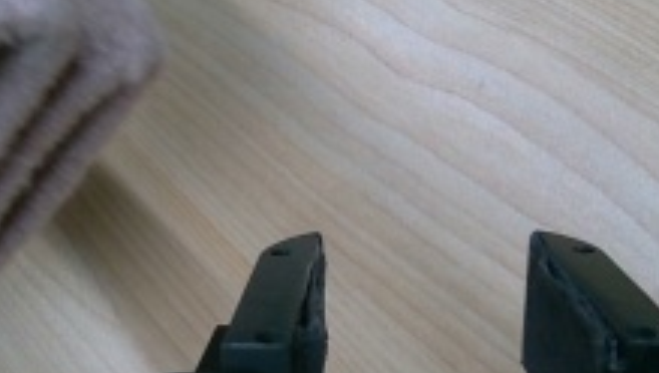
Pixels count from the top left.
Camera-to-spot at pixel x=389, y=251 range? Answer in inches. Answer in JSON. -> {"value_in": 6.9}
Depth to the spot at pixel x=561, y=4, please. Answer in inches. Answer in JSON. -> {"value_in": 7.5}
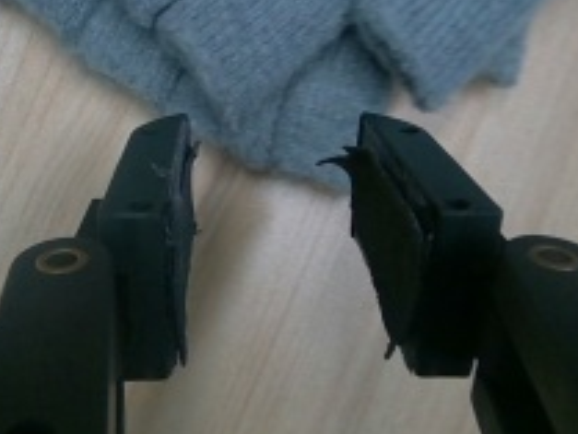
Camera-to-spot at pixel x=380, y=136 range? Answer in inches. Answer in JSON. -> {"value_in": 4.1}
Depth to the spot at pixel x=266, y=294, please. Answer in inches. Answer in JSON. -> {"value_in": 5.4}
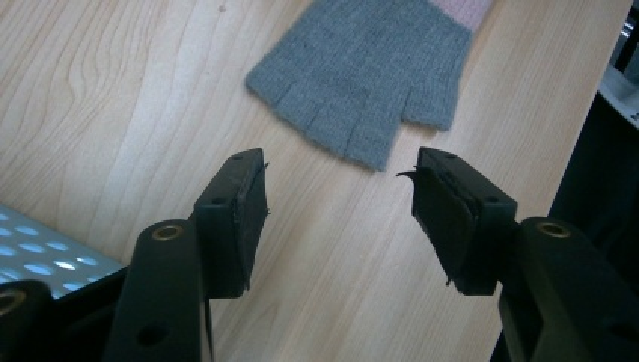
Camera-to-spot at pixel x=556, y=59 range? Answer in inches. Answer in JSON. -> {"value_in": 8.5}
Depth to the spot at pixel x=386, y=18, please. Answer in inches. Answer in JSON. -> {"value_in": 7.9}
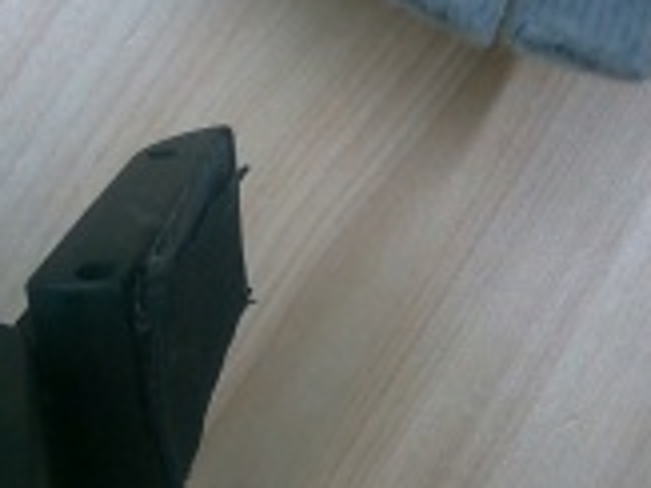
Camera-to-spot at pixel x=197, y=6 range? Answer in inches. Answer in JSON. -> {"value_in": 7.2}
Depth to the spot at pixel x=229, y=438, please. Answer in inches. Answer in JSON. -> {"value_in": 7.0}
